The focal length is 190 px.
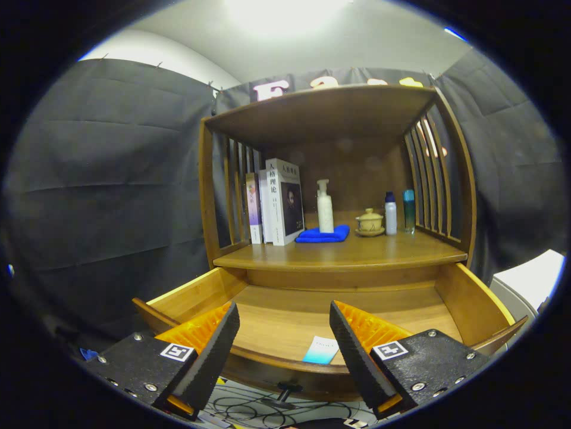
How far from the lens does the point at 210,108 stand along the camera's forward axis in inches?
46.15

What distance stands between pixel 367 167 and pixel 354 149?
86mm

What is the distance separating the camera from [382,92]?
284mm

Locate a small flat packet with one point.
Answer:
(321, 350)

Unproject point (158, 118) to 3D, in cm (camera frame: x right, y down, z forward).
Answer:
(-72.0, -64.6, 80.8)

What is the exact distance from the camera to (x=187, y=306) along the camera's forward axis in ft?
0.947

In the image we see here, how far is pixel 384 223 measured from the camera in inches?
21.54

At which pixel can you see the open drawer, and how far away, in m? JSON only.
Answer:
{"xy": [206, 292], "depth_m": 0.347}

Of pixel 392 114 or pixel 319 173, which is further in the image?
pixel 319 173

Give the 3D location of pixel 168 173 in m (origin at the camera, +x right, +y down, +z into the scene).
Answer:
(-0.616, -0.259, 0.882)

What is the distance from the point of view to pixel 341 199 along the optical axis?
2.092 ft

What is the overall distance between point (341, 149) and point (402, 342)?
2.197ft

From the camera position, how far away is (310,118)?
0.439 m

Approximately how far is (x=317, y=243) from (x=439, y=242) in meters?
0.314

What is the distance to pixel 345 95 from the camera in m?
0.316

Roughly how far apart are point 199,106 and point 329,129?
1.117 m

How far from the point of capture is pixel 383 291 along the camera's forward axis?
386 mm

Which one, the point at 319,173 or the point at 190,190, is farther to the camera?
the point at 190,190

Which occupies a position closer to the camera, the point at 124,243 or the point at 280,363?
the point at 280,363
